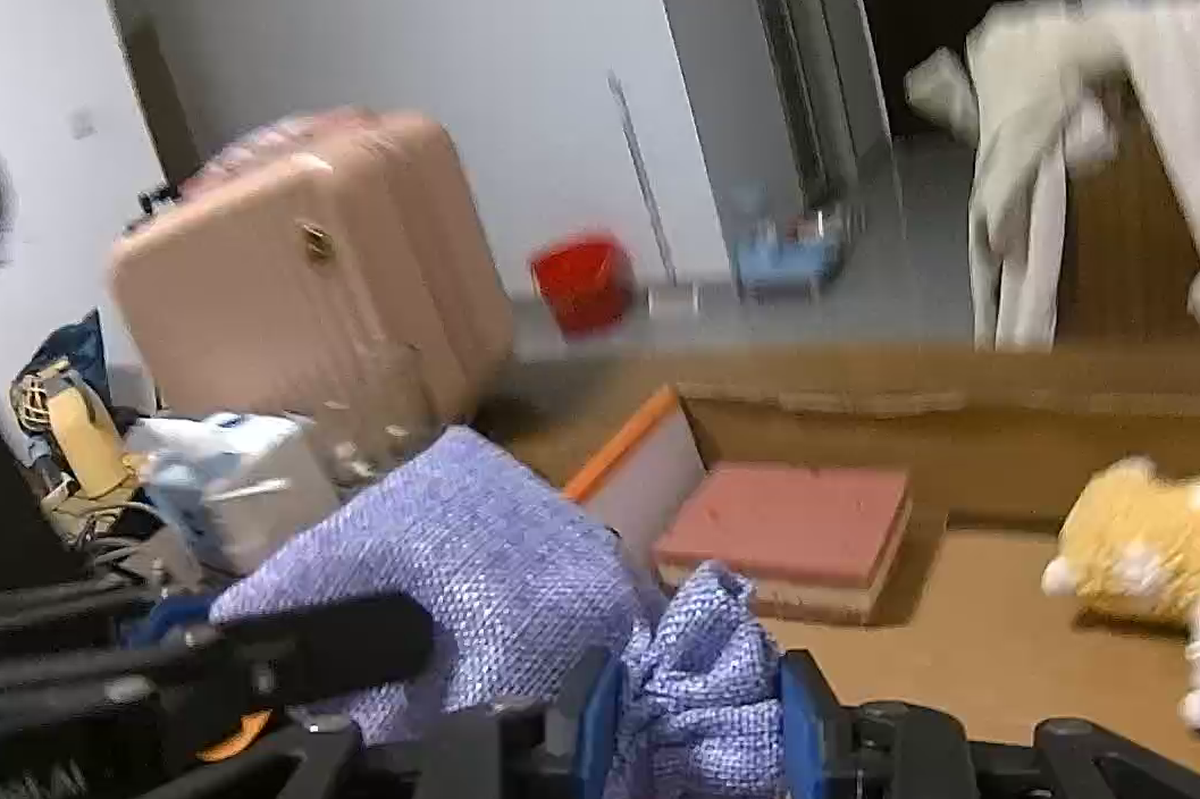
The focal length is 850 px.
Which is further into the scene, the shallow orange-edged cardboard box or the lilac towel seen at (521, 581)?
The shallow orange-edged cardboard box
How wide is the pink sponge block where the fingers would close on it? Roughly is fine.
4 inches
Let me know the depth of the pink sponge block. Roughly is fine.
14 inches
